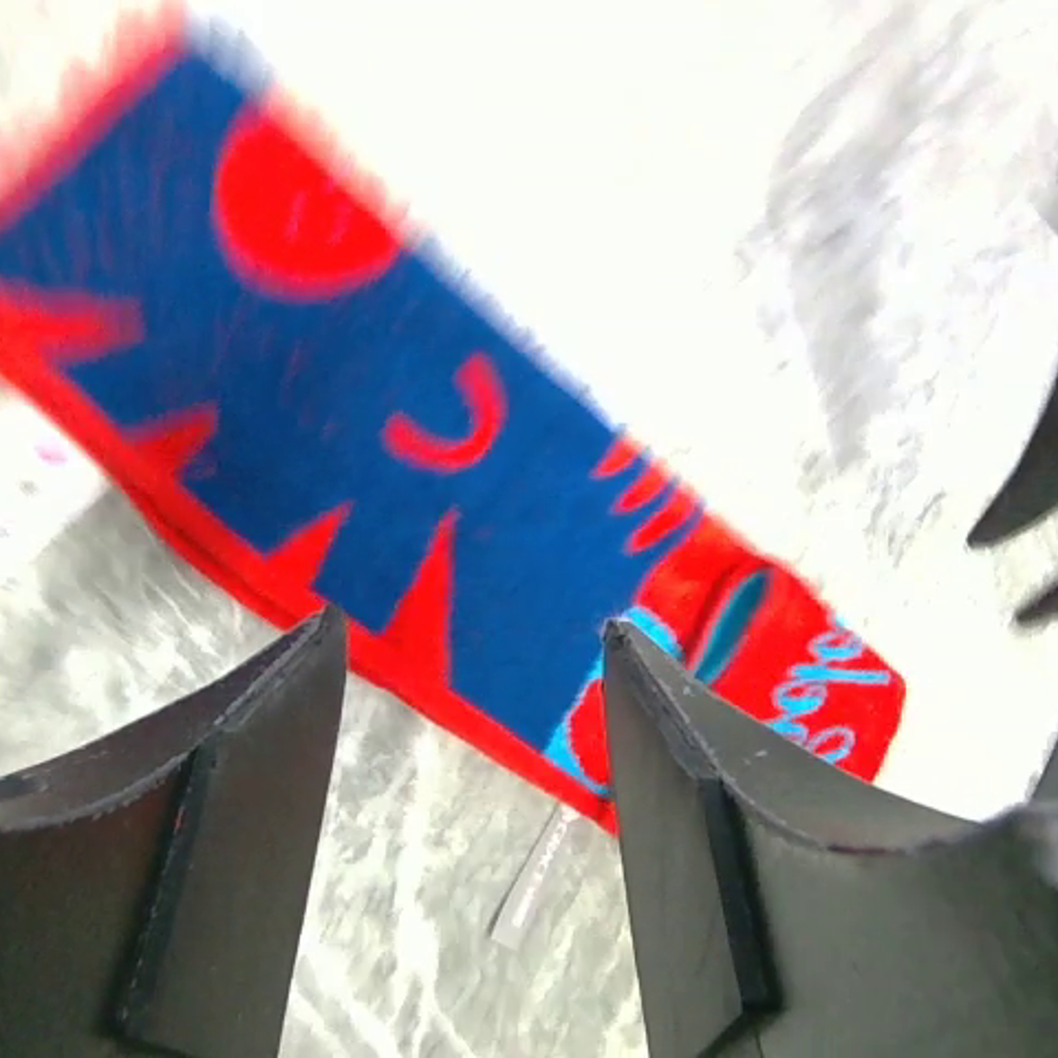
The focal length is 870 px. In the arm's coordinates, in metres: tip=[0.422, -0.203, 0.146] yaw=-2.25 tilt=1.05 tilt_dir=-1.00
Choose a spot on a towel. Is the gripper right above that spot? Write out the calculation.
Towel: pixel (422, 439)
Going straight down, the gripper lands at: (284, 621)
Offset right in the picture: about 0.043 m
Offset up in the picture: about 0.059 m
Picture right, in the arm's axes = (cos(yaw), sin(yaw)) = (cos(-2.25), sin(-2.25)) = (-0.628, -0.778)
Picture up, in the arm's axes = (-sin(yaw), cos(yaw)) = (0.778, -0.628)
Move = offset right * picture right + offset up * picture up = 0.043 * (-0.628, -0.778) + 0.059 * (0.778, -0.628) = (0.019, -0.071) m
Target = tip + move = (0.422, -0.203) + (0.019, -0.071) = (0.441, -0.274) m
Distance to move = sqrt(0.019^2 + (-0.071)^2) = 0.073 m
Lined up (within 0.02 m)? 0.073 >= 0.02, so no
